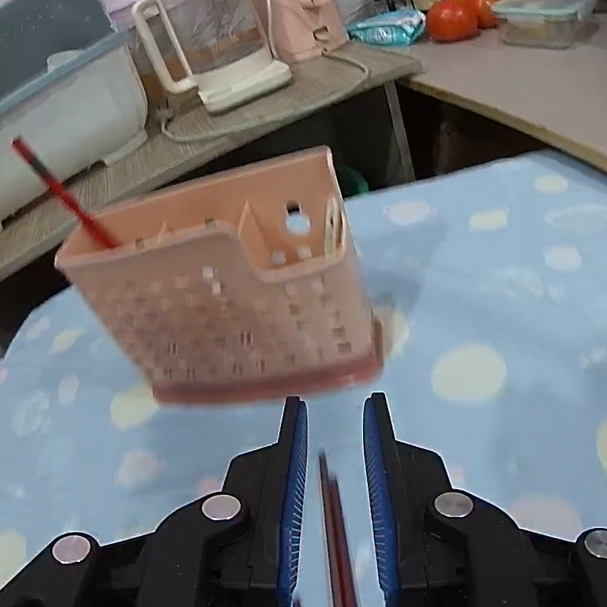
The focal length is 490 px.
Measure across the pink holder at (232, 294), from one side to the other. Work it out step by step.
Physical size ≈ 15.8 cm
Opposite edges: (186, 184), (245, 400)
Apparent size = √((245 − 186)² + (400 − 184)²) = 224 px
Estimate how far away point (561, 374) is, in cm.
29.1
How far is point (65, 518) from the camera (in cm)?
30.3
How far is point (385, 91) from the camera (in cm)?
70.0
